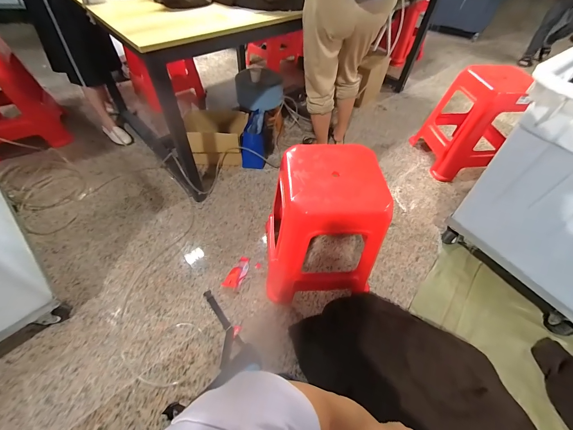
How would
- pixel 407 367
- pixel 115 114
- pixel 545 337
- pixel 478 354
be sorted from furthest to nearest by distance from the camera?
1. pixel 115 114
2. pixel 545 337
3. pixel 478 354
4. pixel 407 367

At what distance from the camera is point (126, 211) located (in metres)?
1.311

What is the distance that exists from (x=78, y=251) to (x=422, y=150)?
6.659 feet

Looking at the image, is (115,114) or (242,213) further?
(115,114)

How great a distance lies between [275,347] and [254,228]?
1.800 ft

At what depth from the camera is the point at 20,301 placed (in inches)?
30.19

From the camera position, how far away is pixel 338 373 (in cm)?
77.2

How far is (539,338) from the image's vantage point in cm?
100.5

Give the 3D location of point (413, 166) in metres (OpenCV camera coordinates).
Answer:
(0.813, -0.312, 1.636)

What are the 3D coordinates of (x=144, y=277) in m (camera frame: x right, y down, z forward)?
(-0.609, 0.267, 1.099)

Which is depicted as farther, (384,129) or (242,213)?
(384,129)

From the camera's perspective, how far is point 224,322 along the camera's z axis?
99.3 cm

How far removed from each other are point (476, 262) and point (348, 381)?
88.5 centimetres

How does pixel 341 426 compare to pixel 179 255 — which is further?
pixel 179 255

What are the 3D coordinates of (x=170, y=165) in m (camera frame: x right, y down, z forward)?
(-0.639, -0.273, 1.419)

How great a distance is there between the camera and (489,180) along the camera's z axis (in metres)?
0.942

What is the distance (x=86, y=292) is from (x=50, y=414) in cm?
40.6

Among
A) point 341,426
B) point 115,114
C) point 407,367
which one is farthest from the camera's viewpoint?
point 115,114

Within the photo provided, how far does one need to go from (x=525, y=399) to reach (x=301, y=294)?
84.3cm

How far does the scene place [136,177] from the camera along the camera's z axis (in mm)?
1428

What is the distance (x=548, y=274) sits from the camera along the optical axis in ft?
2.903

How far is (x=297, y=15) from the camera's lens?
1044 mm

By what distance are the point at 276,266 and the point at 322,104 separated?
0.840m
